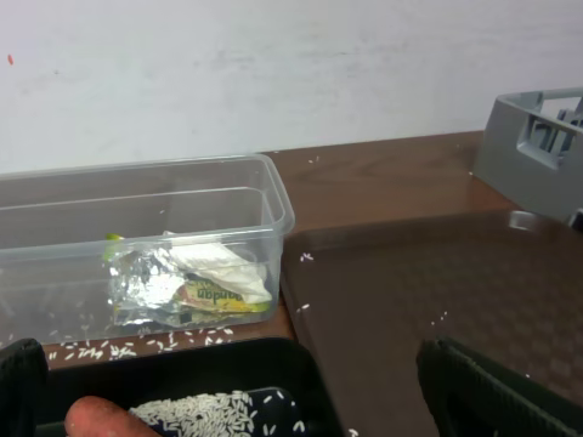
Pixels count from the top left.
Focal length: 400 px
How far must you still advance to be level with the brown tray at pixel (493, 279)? 21.8 cm
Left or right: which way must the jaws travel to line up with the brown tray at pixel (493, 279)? Right
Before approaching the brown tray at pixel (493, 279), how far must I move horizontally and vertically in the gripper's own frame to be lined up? Right by 23.1 cm, down by 12.9 cm
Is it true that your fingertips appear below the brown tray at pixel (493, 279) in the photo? Yes
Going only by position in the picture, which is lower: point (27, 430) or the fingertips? Point (27, 430)
